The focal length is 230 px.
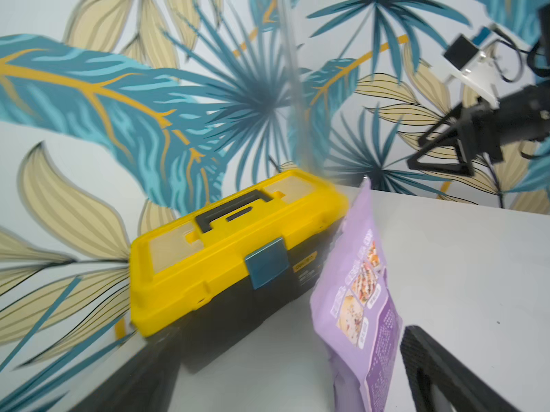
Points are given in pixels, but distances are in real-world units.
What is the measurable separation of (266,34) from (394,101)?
1.311 ft

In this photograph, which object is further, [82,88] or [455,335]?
[82,88]

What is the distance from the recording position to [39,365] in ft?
1.255

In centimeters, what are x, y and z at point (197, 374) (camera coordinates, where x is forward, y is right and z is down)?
(37.4, -12.0, 24.9)

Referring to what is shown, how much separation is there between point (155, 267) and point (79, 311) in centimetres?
21.1

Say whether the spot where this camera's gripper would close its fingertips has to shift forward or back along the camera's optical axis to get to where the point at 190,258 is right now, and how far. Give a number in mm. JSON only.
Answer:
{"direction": "forward", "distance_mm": 227}

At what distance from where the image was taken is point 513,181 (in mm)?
524

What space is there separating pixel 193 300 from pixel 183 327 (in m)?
0.039

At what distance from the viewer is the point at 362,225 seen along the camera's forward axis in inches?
9.94

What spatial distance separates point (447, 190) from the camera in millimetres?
626

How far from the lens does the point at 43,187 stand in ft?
1.191

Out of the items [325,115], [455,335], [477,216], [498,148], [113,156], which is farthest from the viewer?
[325,115]

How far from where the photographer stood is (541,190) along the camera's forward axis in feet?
1.640

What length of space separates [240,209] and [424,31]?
562 mm

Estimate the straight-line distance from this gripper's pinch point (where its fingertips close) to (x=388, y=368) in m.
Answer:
0.244

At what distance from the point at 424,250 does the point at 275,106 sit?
559 millimetres

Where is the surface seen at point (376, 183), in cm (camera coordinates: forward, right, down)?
(75.2, 34.1, -7.1)

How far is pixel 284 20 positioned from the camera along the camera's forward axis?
0.676 meters

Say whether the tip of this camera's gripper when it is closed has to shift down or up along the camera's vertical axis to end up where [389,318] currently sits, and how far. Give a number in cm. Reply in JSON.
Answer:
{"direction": "down", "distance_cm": 7.4}

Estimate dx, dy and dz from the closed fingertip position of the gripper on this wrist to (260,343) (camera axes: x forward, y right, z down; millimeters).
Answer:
(295, -29, 166)

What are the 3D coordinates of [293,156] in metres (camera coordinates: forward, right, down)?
(0.838, 0.071, -0.170)

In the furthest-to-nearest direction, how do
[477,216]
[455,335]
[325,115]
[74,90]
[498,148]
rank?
[325,115] → [477,216] → [74,90] → [455,335] → [498,148]

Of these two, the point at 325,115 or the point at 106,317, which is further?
the point at 325,115

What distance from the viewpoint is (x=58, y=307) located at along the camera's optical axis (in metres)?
0.391

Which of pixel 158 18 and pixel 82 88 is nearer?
pixel 82 88

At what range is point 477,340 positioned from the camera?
1.034 ft

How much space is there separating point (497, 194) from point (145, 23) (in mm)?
865
